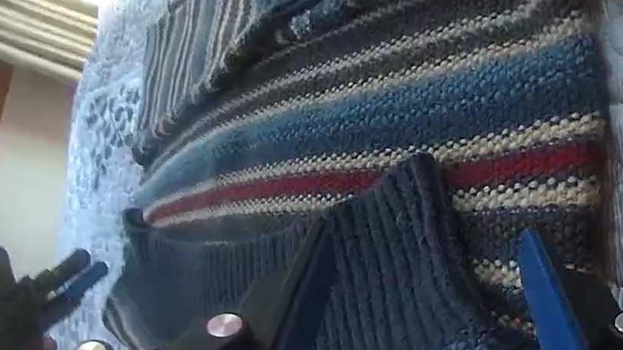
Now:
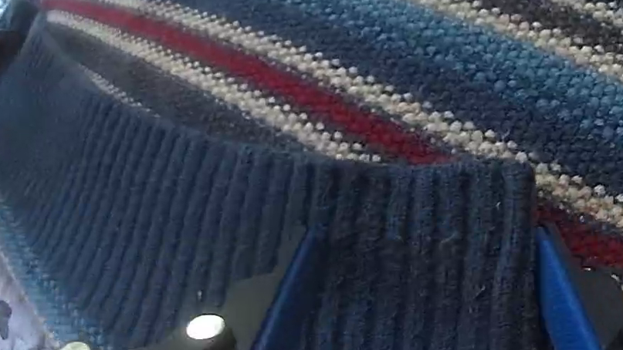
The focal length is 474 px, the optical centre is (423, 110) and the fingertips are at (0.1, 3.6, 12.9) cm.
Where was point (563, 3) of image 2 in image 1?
[424, 43]
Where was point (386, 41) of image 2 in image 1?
[344, 128]
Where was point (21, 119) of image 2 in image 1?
[167, 295]
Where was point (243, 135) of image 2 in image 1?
[291, 223]
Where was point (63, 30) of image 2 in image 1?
[172, 227]
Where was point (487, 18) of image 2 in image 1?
[388, 81]
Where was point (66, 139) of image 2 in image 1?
[203, 288]
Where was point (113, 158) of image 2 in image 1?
[230, 282]
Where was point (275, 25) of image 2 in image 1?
[287, 153]
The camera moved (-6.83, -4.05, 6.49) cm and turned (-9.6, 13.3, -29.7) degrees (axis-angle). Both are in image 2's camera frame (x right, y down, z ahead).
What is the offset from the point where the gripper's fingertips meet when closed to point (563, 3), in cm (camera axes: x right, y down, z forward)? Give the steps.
Match in image 1: (424, 43)
Lens distortion: small
Corrected for the turn = (424, 43) rotated by (9.6, -13.3, 29.7) degrees = (371, -58)
Parallax in x = 371 - 563 = -192 px
Pixels from centre = 371 - 423 = -52 px
Depth = (focal length * move right - pixels from centre * move ahead) / parallax = (474 * (-6.83) - (-52) * 6.49) / (-192) = (-3237.42 - (-337.48)) / (-192) = -2899.94 / (-192) = 15.1 cm
Right of the camera ≈ 4.7 cm
Down from the camera ≈ -3.6 cm
Offset = (right, down, depth) - fingertips = (4.7, -3.6, 15.1) - (0.1, 3.6, 12.9) = (4.6, -7.2, 2.2) cm
Between the fingers? no
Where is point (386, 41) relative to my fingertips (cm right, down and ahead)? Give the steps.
Match in image 1: (344, 128)
Lens distortion: small
Corrected for the turn = (344, 128) rotated by (9.6, -13.3, 29.7) degrees = (250, -25)
Parallax in x = 250 - 386 = -136 px
Pixels from centre = 250 - 423 = -173 px
Depth = (focal length * move right - pixels from centre * move ahead) / parallax = (474 * (-6.83) - (-173) * 6.49) / (-136) = (-3237.42 - (-1122.77)) / (-136) = -2114.65 / (-136) = 15.5 cm
Right of the camera = (x - centre x) * depth / focal length = (386 - 423) * 15.5 / 474 = -1.2 cm
Down from the camera = (y - centre y) * depth / focal length = (41 - 110) * 15.5 / 474 = -2.3 cm
Offset = (right, down, depth) - fingertips = (-1.2, -2.3, 15.5) - (0.1, 3.6, 12.9) = (-1.3, -5.9, 2.6) cm
Between the fingers? no
